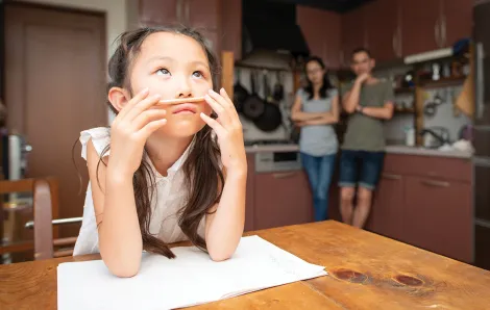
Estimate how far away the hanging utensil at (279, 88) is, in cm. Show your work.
Edge pixels: (279, 70), (277, 101)
Real size ≈ 32.7 cm
Size in pixels = √((279 - 277)² + (101 - 70)²) = 31 px
Focal length ≈ 370 px
Depth = focal length · real size / size in pixels = 370 · 32.7 / 31 = 390.3 cm
